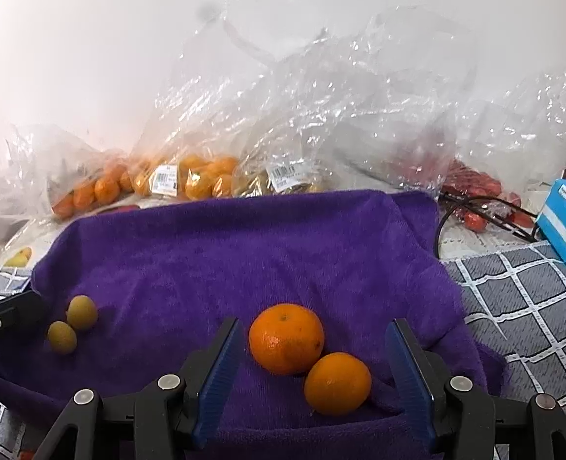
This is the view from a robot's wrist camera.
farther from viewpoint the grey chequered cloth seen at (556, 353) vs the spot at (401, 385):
The grey chequered cloth seen at (556, 353).
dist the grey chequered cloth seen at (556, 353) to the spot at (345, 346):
5.8 in.
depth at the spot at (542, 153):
10.6 in.
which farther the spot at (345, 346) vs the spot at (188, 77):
The spot at (188, 77).
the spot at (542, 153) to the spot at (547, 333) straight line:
10.2 in.
